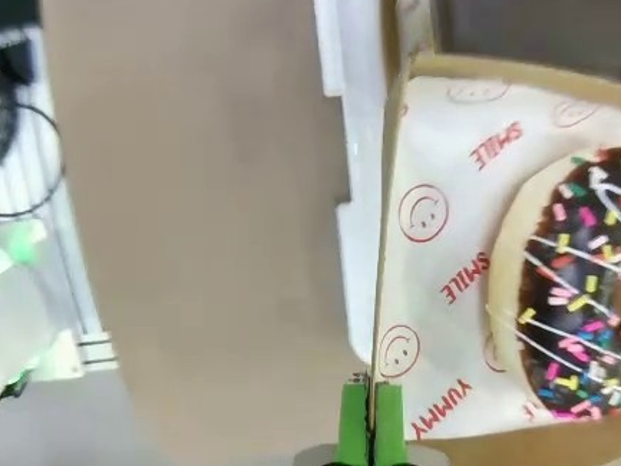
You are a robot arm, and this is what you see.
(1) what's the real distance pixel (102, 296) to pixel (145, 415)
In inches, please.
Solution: 6.1 in.
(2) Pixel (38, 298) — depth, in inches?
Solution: 24.6 in.
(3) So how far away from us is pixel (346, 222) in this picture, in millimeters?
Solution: 480 mm.
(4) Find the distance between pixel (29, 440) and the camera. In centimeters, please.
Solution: 157.5 cm.
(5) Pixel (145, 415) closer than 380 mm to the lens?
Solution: No.
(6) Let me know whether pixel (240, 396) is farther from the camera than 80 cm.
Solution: No.
